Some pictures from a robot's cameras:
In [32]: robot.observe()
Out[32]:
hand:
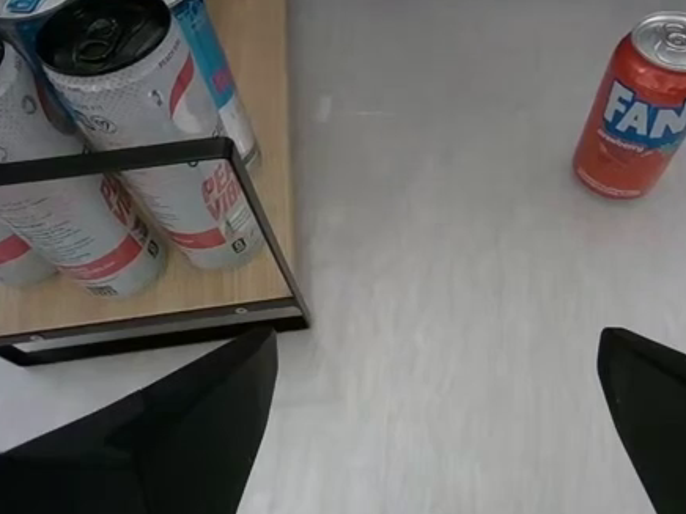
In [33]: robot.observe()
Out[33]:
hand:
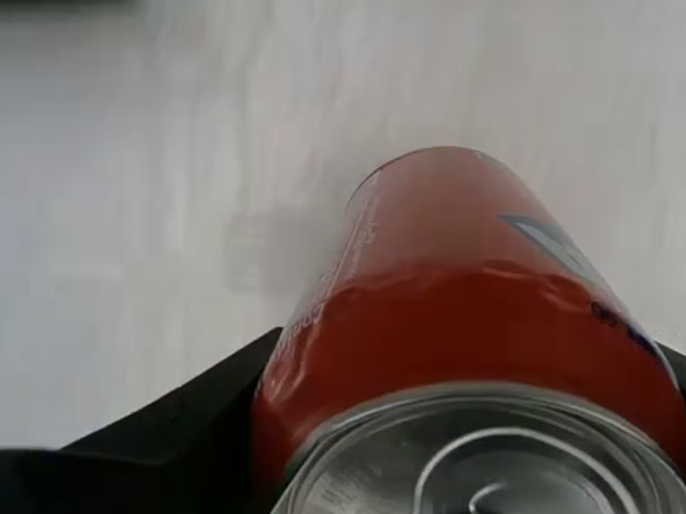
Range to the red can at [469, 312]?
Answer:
6.1 cm.
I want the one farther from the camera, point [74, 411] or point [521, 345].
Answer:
Point [74, 411].
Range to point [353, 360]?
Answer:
6.2 cm.
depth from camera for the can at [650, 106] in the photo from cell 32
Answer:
29.4 cm.
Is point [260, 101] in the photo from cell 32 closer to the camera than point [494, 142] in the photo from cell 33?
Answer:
No.
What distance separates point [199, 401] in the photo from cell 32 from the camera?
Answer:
7.5 cm.
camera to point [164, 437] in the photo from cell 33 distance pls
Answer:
6.3 cm.
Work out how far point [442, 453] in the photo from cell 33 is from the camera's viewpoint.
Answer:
6.0 cm.
